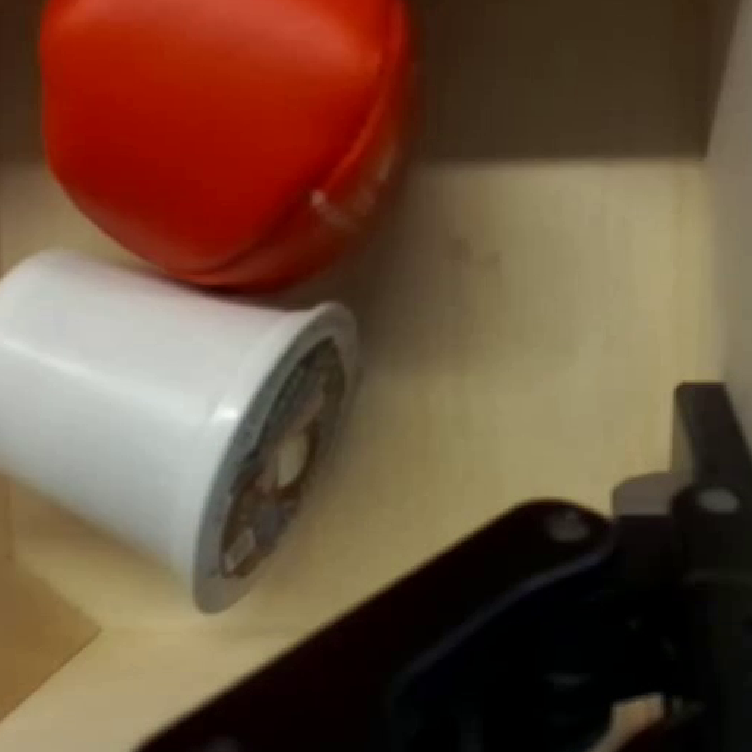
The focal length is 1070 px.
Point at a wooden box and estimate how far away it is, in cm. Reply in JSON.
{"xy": [533, 287], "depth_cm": 17.8}
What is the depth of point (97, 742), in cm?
15.6
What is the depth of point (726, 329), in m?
0.16
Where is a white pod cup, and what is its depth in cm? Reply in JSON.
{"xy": [145, 420], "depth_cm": 14.1}
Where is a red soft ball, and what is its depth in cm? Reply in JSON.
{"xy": [224, 98], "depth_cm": 13.2}
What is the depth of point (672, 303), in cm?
17.8
